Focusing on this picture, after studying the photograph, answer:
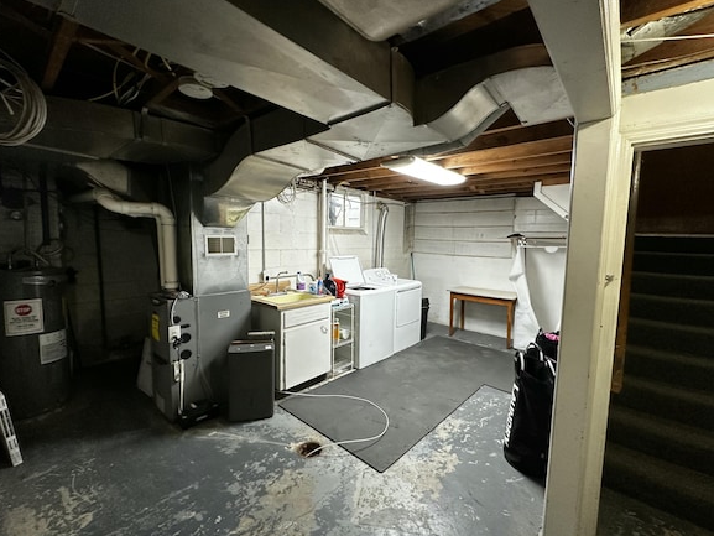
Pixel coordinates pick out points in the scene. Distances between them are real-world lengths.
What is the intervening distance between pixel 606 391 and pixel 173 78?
2562 mm

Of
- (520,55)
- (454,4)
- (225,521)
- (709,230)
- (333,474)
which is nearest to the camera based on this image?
(454,4)

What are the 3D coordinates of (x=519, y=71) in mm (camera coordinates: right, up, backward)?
(597, 723, -1189)

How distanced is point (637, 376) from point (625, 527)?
3.25 feet

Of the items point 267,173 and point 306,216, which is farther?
point 306,216

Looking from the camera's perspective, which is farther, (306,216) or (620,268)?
(306,216)

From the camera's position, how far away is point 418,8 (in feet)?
2.87

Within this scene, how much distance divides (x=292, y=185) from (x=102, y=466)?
3.00m

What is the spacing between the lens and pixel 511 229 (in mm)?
4922

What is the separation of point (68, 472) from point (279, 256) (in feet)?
8.32

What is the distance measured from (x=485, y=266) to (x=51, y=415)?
539 centimetres

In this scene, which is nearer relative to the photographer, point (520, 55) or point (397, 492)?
point (520, 55)

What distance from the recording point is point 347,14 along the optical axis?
0.91 meters

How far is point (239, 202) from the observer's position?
8.93 ft

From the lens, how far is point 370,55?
3.93 ft

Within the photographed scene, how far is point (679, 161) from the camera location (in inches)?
138

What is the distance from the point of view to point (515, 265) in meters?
4.46

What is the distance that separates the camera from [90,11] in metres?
0.77

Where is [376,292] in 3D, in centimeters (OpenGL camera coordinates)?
(24, -30, -391)

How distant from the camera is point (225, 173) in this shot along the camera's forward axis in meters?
2.30

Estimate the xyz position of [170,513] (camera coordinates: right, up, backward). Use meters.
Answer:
(-1.02, -1.34, -1.76)

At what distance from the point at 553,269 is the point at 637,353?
7.23ft

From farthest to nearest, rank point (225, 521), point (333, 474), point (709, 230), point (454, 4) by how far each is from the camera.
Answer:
point (709, 230), point (333, 474), point (225, 521), point (454, 4)
